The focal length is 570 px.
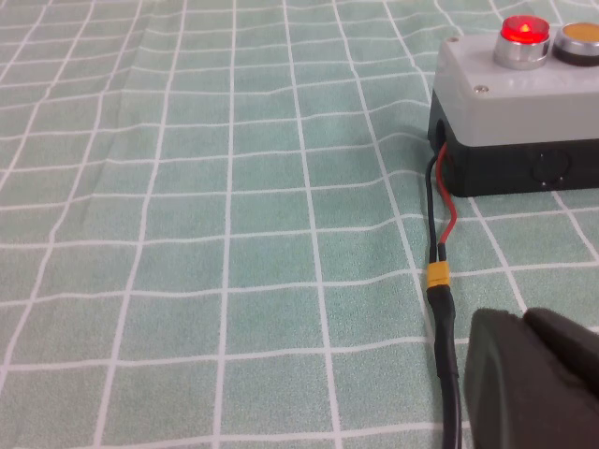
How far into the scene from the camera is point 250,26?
56.1 cm

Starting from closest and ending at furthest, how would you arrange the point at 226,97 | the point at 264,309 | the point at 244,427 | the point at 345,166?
the point at 244,427, the point at 264,309, the point at 345,166, the point at 226,97

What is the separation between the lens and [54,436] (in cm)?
25.0

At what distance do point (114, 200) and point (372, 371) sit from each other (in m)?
0.213

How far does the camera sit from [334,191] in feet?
1.166

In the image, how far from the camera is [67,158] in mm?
419

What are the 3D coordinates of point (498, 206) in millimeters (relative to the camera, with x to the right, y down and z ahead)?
(112, -14, 327)

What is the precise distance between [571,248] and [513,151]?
0.196 feet

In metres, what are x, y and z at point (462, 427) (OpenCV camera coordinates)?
(0.063, 0.078, 0.226)

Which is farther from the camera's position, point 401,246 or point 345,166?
point 345,166

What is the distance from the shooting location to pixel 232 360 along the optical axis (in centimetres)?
26.8

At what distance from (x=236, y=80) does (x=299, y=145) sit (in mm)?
119

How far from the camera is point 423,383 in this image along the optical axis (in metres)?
0.245

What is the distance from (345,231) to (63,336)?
0.524 ft

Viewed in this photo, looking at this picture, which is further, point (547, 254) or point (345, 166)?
point (345, 166)

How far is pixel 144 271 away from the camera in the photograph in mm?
320

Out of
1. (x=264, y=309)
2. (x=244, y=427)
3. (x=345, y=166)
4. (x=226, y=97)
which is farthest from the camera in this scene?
(x=226, y=97)

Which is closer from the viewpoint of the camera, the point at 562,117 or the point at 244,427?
the point at 244,427

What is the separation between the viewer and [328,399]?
246 millimetres

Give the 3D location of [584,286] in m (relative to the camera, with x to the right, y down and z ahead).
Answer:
(0.136, 0.027, 0.276)

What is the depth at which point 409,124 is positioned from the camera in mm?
402

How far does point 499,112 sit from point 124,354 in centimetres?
22.5

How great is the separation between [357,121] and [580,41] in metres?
0.156
